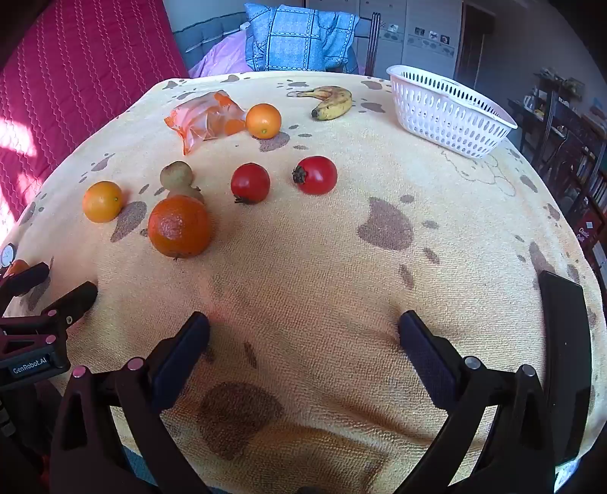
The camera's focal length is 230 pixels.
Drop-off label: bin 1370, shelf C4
**Question:** How far is the white basket near 448,110 located from the tangerine near 179,227? Report lengths in centimetres. Answer in JSON.
**Answer:** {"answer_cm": 25.2}

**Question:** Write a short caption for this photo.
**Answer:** Two robot grippers face a cloth-covered table with assorted fruit, tomatoes and a white basket.

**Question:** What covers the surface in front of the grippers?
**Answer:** A beige cloth with brown paw prints

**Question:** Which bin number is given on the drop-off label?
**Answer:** Bin 1370

**Question:** Is the spot at pixel 171,167 more distant from the camera than 9cm? Answer in JSON.
**Answer:** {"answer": true}

**Question:** Identify whichever of the spot at pixel 103,287 and the spot at pixel 112,217 lies farther from the camera. Answer in JSON.
**Answer:** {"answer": "spot at pixel 112,217"}

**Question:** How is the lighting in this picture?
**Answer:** The table is evenly and clearly lit, with a bright patch of light on the red fabric at the left.

